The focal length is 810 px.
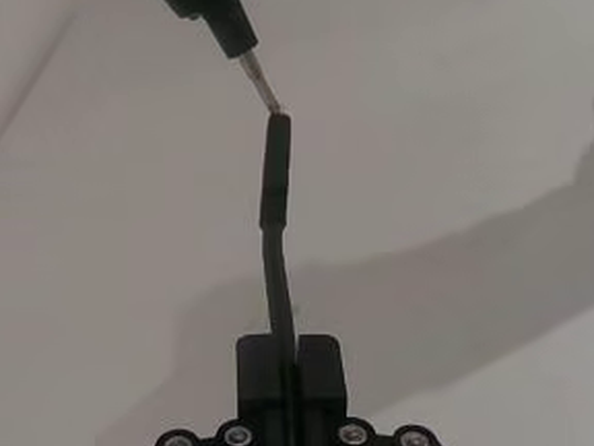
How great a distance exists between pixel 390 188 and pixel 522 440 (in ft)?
0.57

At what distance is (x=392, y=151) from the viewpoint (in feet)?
1.50

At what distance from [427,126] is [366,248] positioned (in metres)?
0.11

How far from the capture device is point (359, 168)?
0.45 meters

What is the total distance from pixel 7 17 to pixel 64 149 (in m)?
0.18

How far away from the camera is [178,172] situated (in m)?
0.50

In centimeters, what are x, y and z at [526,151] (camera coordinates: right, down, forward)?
(11.8, -3.6, 42.6)

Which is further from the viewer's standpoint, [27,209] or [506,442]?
[27,209]

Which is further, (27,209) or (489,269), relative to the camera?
(27,209)

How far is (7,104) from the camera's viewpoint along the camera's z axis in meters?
0.66

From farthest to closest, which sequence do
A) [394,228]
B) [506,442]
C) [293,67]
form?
[293,67] > [394,228] > [506,442]

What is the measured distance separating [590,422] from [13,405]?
0.25 meters

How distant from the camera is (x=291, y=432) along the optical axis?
0.507 ft

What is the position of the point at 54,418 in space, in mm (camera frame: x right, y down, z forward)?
(-110, 88, 360)

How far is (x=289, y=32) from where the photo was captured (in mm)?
624

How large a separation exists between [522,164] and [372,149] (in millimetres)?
86

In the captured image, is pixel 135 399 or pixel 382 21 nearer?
pixel 135 399

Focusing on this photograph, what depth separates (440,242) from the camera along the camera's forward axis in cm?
38.6

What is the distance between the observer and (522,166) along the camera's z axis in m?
0.42

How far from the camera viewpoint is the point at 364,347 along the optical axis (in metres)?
0.34

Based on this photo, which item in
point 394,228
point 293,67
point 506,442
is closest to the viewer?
point 506,442

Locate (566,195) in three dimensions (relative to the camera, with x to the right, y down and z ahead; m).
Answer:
(0.127, -0.013, 0.391)

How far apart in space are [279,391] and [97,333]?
258 millimetres
